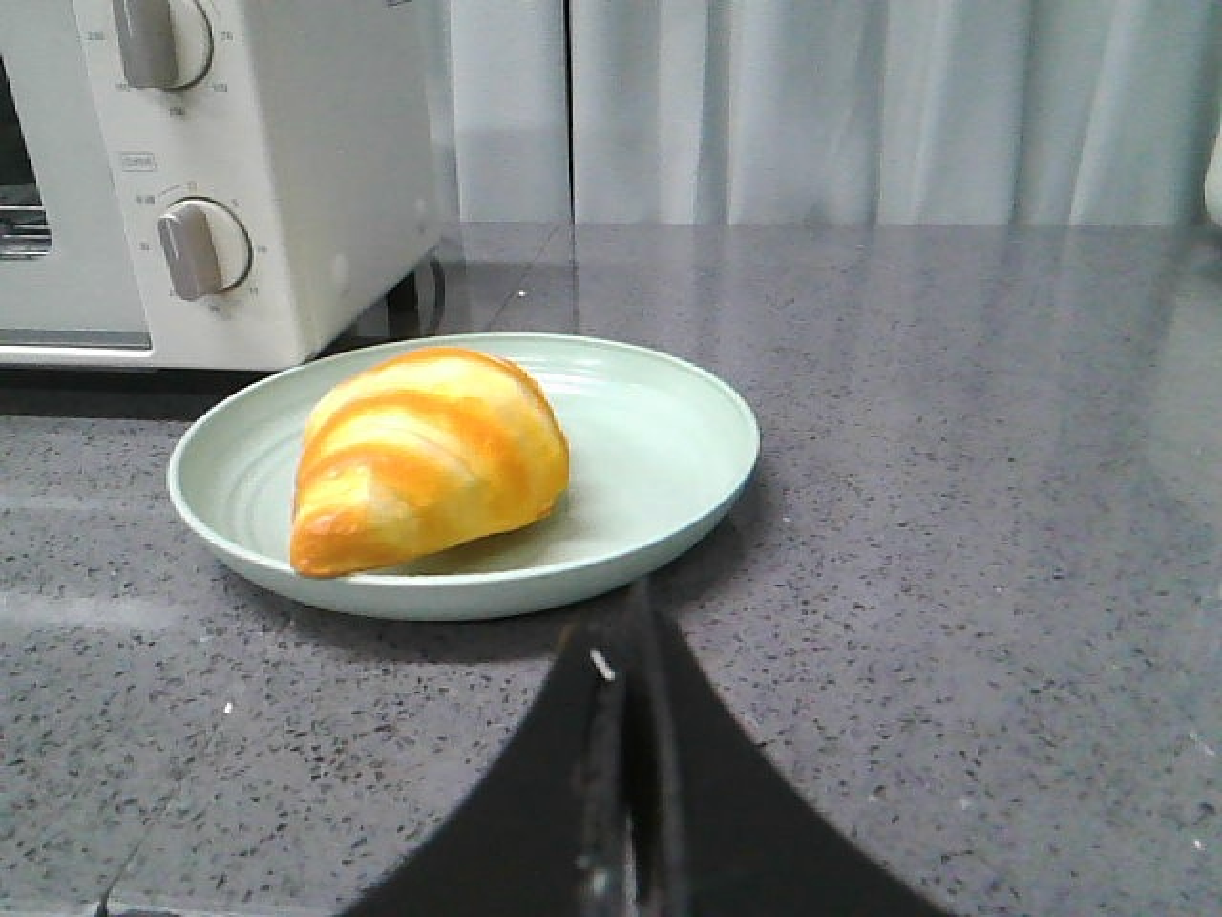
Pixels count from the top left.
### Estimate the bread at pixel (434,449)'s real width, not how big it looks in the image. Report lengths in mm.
79 millimetres, roughly.

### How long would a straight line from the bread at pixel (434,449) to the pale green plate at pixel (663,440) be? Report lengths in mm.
They're about 129 millimetres apart.

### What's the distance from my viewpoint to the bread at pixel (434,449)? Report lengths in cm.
That's 26.1 centimetres.

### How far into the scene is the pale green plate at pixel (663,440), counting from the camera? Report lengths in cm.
Looks like 36.8 centimetres.

